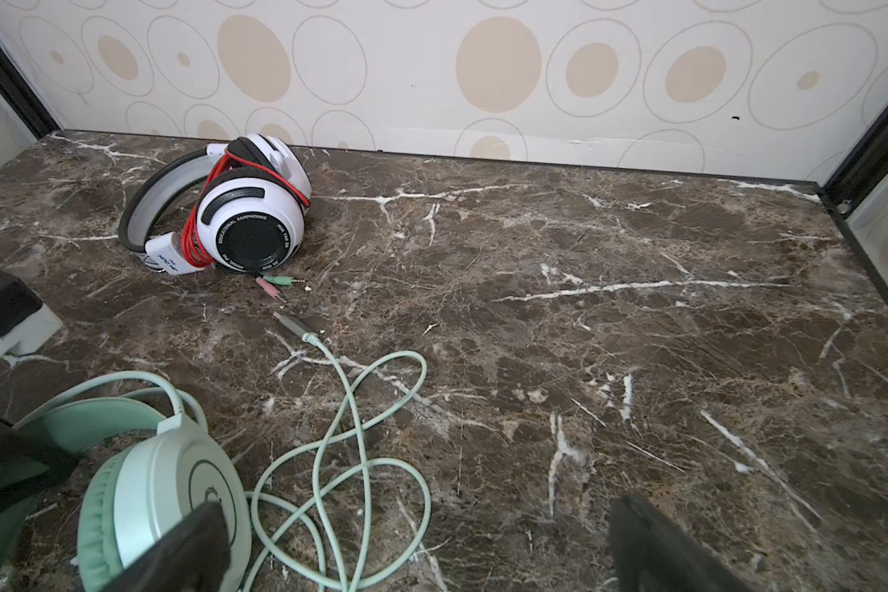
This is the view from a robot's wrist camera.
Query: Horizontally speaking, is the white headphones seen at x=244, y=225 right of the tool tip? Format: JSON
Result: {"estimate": false}
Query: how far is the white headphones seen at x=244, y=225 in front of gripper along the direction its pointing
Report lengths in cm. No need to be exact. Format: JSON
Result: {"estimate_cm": 30}
